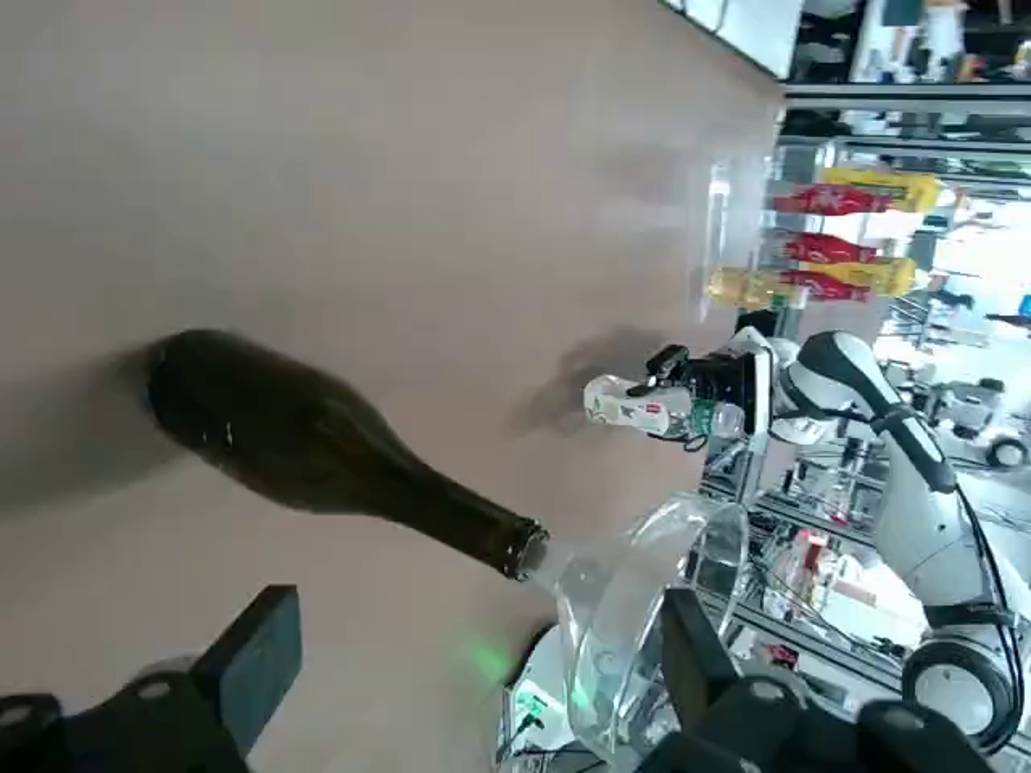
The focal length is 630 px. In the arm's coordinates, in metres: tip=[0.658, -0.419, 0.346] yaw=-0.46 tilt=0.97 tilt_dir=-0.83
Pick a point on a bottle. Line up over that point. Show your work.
Bottle: pixel (281, 425)
Going straight down, the gripper lands at: (5, 332)
Gap right in the picture ≈ 0.081 m
Gap up in the picture ≈ -0.053 m
Picture right, in the arm's axes = (cos(yaw), sin(yaw)) = (cos(-0.46), sin(-0.46)) = (0.896, -0.444)
Picture up, in the arm's axes = (-sin(yaw), cos(yaw)) = (0.444, 0.896)
Move = gap right · picture right + gap up · picture up = 0.081 · (0.896, -0.444) + (-0.053) · (0.444, 0.896) = (0.049, -0.083) m
Target = tip + move = (0.658, -0.419) + (0.049, -0.083) = (0.707, -0.502) m
Length of the move = √(0.049² + (-0.083)²) = 0.096 m
Lined up before moving (within 0.02 m)? 0.096 ≥ 0.02, so no
